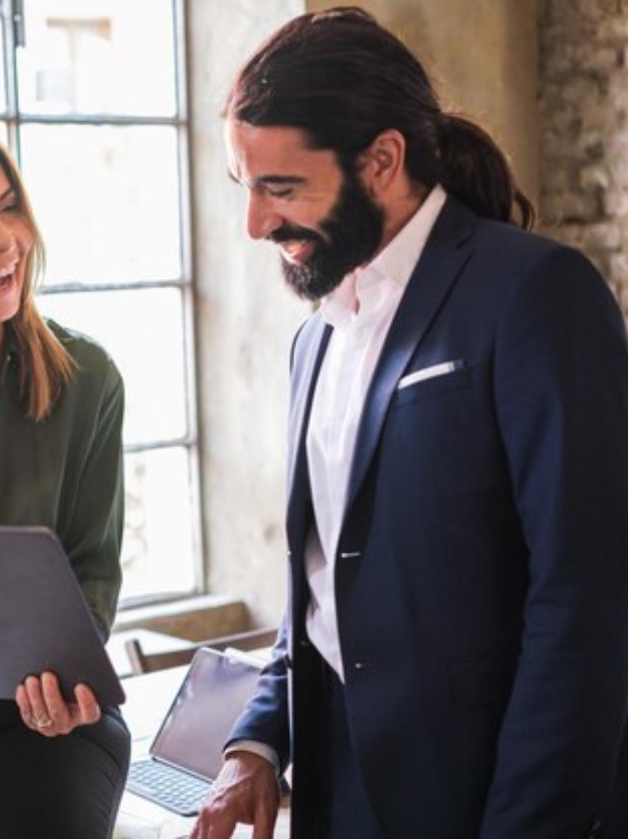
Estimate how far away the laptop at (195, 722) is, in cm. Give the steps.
Edges: (234, 650), (157, 806)
Real size ≈ 29.6 cm
Size in the image = √((234 - 157)² + (806 - 650)²) = 174 px
Focal length ≈ 1620 px
Distance = focal length · real size / size in the image = 1620 · 29.6 / 174 = 275.6 cm
